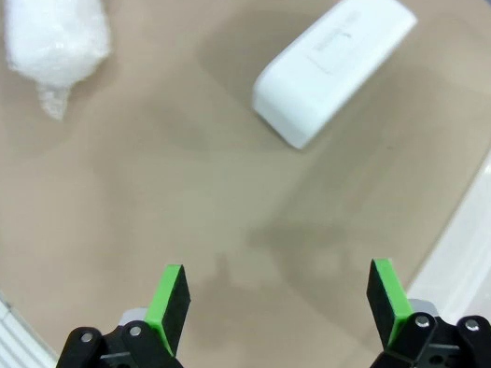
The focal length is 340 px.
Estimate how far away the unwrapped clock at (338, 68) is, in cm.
22.2
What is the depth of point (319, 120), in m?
0.21
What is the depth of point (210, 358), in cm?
24.5
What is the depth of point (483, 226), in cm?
20.8
